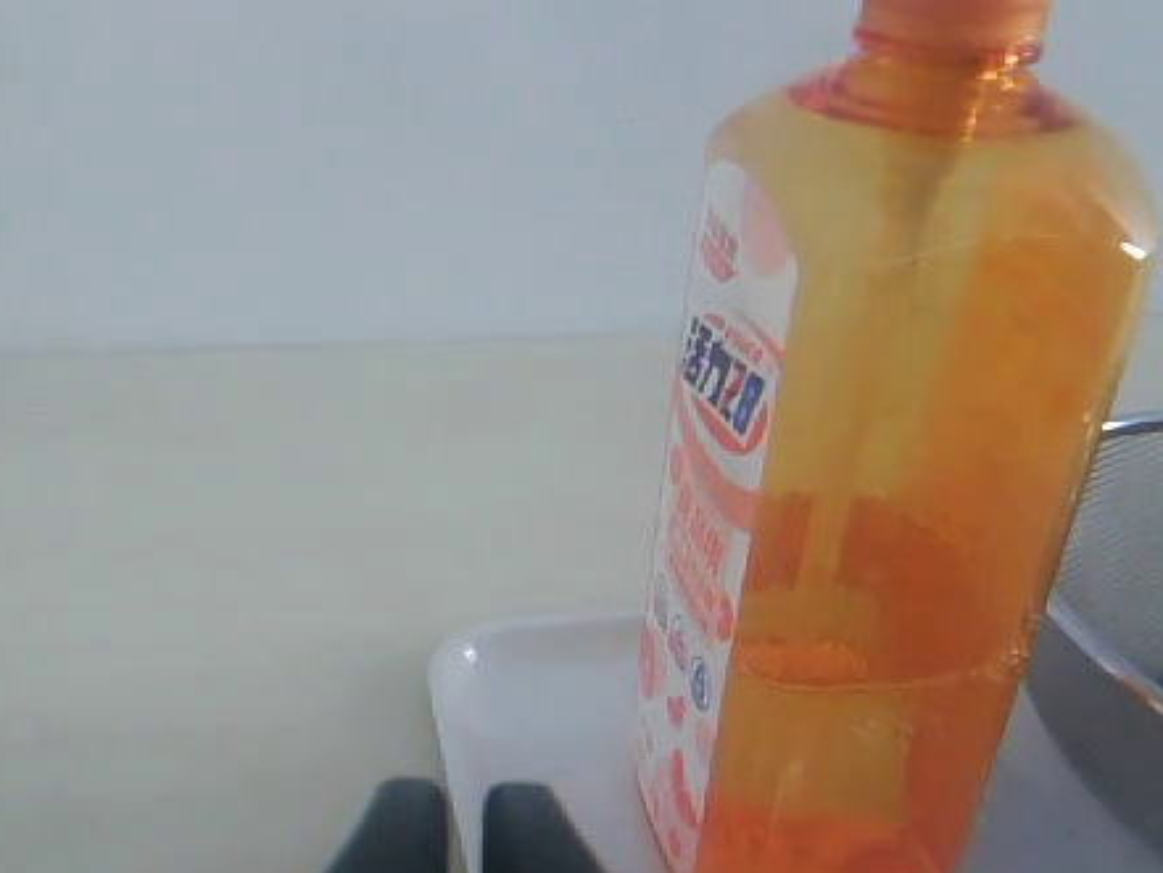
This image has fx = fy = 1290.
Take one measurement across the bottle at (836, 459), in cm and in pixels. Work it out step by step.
Real span: about 9.0 cm
Edge pixels: (670, 436), (1077, 494)
Apparent span = sqrt((1077 - 670)^2 + (494 - 436)^2) = 411 px
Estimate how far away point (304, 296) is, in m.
0.674
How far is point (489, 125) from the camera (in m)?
0.631
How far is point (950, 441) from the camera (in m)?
0.269
